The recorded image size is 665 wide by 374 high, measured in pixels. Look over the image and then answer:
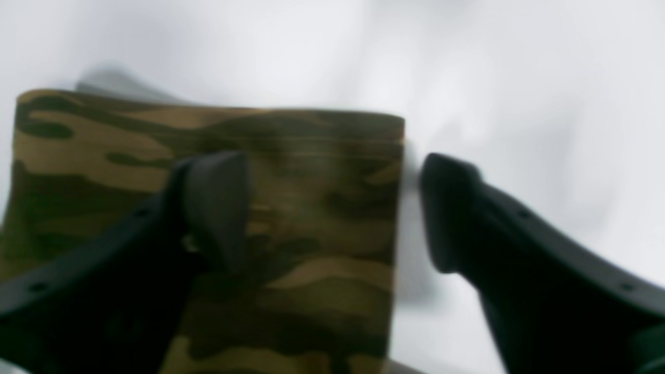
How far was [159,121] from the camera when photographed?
107 mm

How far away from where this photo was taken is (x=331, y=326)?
0.399 feet

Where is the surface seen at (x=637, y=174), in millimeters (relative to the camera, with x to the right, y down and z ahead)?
(129, -6, 119)

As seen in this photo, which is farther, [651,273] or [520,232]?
[651,273]

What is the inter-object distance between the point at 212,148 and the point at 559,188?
0.141 metres

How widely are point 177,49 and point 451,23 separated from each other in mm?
119

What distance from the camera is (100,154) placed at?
0.101m

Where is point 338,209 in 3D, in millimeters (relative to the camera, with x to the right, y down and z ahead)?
(2, 8, 102)

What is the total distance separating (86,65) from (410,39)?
14.4 centimetres

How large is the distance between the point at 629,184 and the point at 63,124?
22.5 cm

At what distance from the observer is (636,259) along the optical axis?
0.119 metres

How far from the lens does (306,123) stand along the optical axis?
113mm

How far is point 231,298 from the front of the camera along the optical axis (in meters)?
0.101

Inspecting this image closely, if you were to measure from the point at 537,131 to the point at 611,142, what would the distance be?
0.032m

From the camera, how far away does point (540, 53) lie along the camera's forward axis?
11.9 centimetres

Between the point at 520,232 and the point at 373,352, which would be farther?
the point at 373,352

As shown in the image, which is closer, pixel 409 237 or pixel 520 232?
pixel 520 232

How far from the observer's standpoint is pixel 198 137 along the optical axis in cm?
10.4

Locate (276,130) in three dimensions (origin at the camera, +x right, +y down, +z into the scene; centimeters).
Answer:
(-2.1, -2.1, 10.7)

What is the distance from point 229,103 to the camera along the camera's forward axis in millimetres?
124

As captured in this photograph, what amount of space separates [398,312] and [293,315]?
0.046 meters
